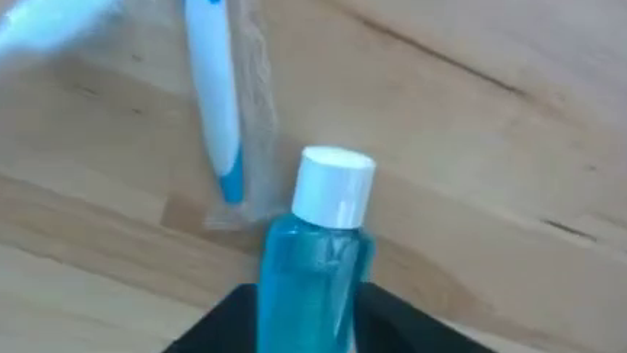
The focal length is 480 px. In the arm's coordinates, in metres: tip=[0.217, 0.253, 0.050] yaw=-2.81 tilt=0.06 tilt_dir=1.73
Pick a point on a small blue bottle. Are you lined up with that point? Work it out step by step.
Small blue bottle: pixel (318, 254)
Where the gripper would land: (306, 244)
Error right in the picture ≈ 0.004 m
Error up in the picture ≈ -0.003 m
Picture right, in the arm's axes = (cos(yaw), sin(yaw)) = (cos(-2.81), sin(-2.81)) = (-0.946, -0.326)
Picture up, in the arm's axes = (-sin(yaw), cos(yaw)) = (0.326, -0.946)
Move = error right × picture right + error up × picture up = 0.004 × (-0.946, -0.326) + (-0.003) × (0.326, -0.946) = (-0.005, 0.002) m
New position = tip + move = (0.217, 0.253) + (-0.005, 0.002) = (0.212, 0.255) m
Length of the move = √((-0.005)² + 0.002²) = 0.005 m
Lined up (within 0.02 m)? 0.005 < 0.02, so yes
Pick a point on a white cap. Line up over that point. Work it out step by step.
White cap: pixel (337, 170)
Where the gripper would land: (306, 244)
Error right in the picture ≈ 0.008 m
Error up in the picture ≈ 0.021 m
Picture right, in the arm's axes = (cos(yaw), sin(yaw)) = (cos(-2.81), sin(-2.81)) = (-0.946, -0.326)
Picture up, in the arm's axes = (-sin(yaw), cos(yaw)) = (0.326, -0.946)
Move = error right × picture right + error up × picture up = 0.008 × (-0.946, -0.326) + 0.021 × (0.326, -0.946) = (-0.001, -0.022) m
New position = tip + move = (0.217, 0.253) + (-0.001, -0.022) = (0.216, 0.231) m
Length of the move = √((-0.001)² + (-0.022)²) = 0.022 m
Already lined up (within 0.02 m)? 0.022 ≥ 0.02, so no
